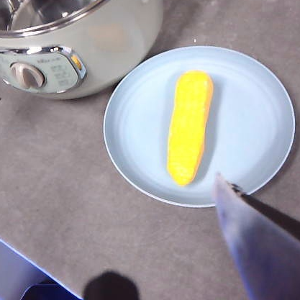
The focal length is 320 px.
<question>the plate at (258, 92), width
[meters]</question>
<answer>approximately 0.197 m</answer>
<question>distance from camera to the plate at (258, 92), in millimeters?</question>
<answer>approximately 367 mm</answer>
